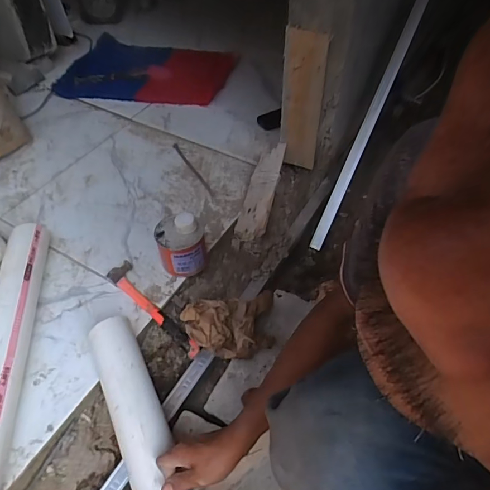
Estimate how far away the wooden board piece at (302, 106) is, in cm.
92.6
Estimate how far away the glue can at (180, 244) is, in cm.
82.1
